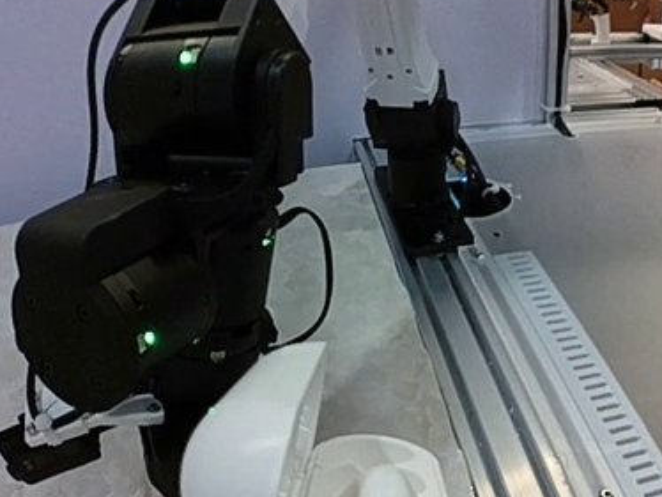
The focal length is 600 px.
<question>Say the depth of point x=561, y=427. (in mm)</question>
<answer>approx. 370 millimeters</answer>
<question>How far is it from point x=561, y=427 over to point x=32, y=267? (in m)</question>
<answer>approx. 0.333 meters</answer>
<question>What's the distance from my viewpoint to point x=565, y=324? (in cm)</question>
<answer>approx. 45.9 centimeters</answer>
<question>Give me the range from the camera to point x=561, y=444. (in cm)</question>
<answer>approx. 35.7 centimeters</answer>
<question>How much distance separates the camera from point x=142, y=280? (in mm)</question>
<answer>approx. 200 millimeters</answer>
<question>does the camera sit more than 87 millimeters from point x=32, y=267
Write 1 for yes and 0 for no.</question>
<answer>1</answer>
